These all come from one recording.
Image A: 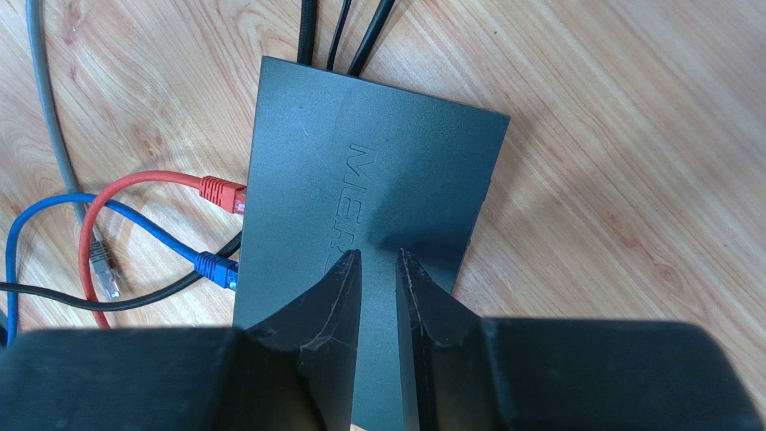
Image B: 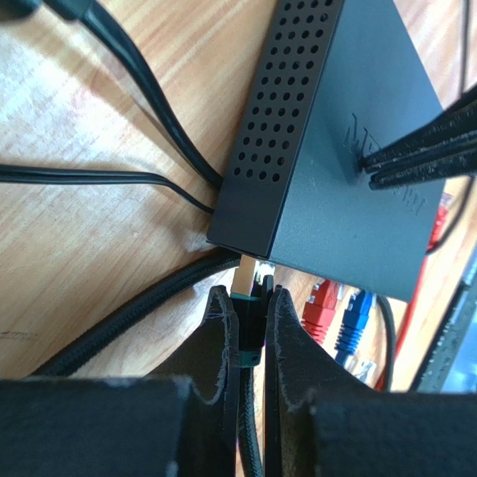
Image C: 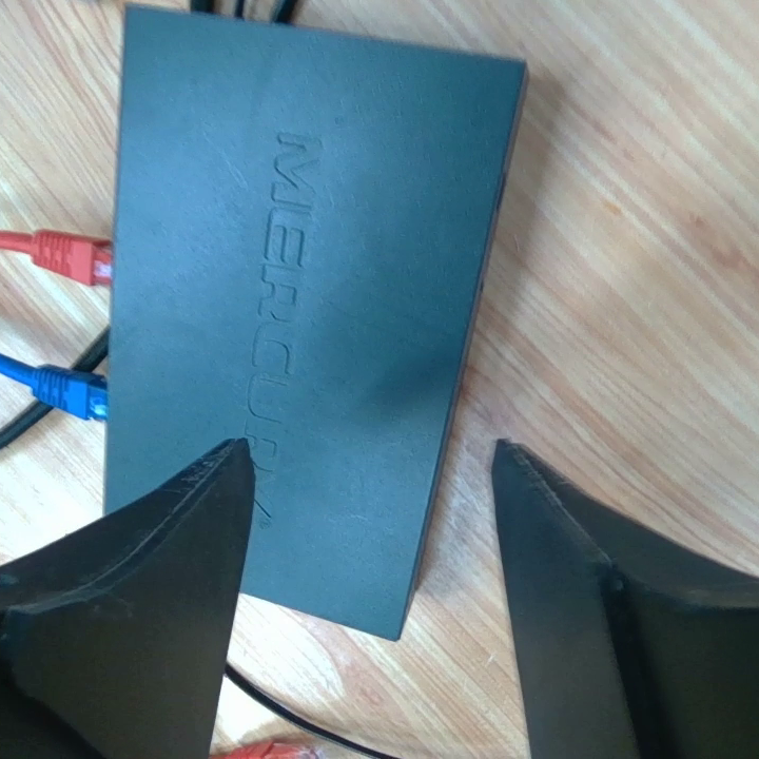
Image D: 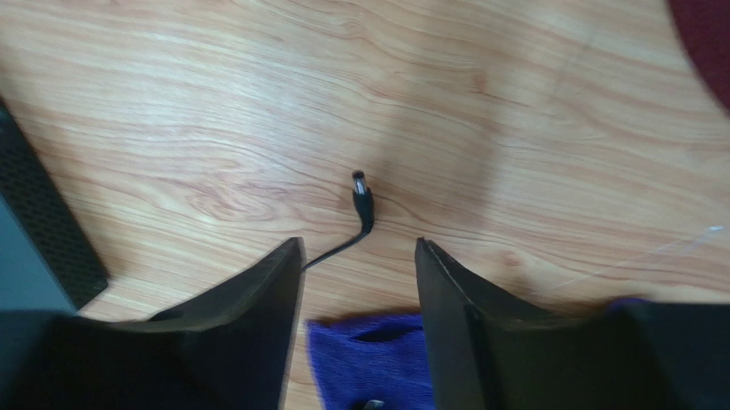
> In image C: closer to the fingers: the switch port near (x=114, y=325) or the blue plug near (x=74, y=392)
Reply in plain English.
My pick is the switch port.
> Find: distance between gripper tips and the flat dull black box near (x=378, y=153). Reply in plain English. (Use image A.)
Approximately 4.1 cm.
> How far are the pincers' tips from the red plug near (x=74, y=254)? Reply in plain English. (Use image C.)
About 11.4 cm from the red plug near (x=74, y=254).
